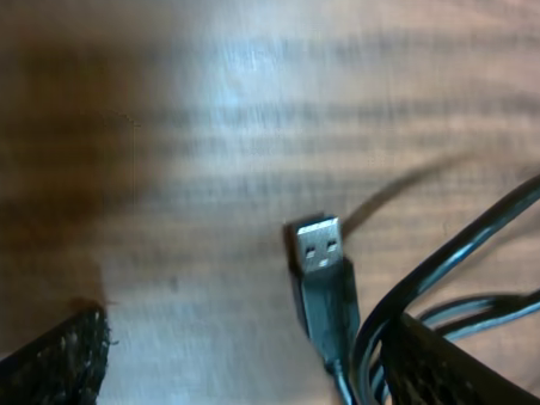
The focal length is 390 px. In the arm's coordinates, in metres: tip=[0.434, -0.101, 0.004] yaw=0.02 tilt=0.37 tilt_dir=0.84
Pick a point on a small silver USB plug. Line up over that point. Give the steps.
Small silver USB plug: at (319, 244)
Where the gripper would land: (232, 302)
Error right in the image ≈ 0.024 m
Error up in the image ≈ 0.017 m
Image right, in the arm's axes = (cos(yaw), sin(yaw)) = (cos(0.02), sin(0.02)) = (1.000, 0.020)
Image up, in the arm's axes = (-sin(yaw), cos(yaw)) = (-0.020, 1.000)
Move = error right * image right + error up * image up = 0.024 * (1.000, 0.020) + 0.017 * (-0.020, 1.000) = (0.024, 0.017) m
Target = tip + move = (0.434, -0.101) + (0.024, 0.017) = (0.458, -0.084) m
Length of the move = sqrt(0.024^2 + 0.017^2) = 0.029 m
Lined up to begin with (within 0.02 m)? 0.029 >= 0.02, so no
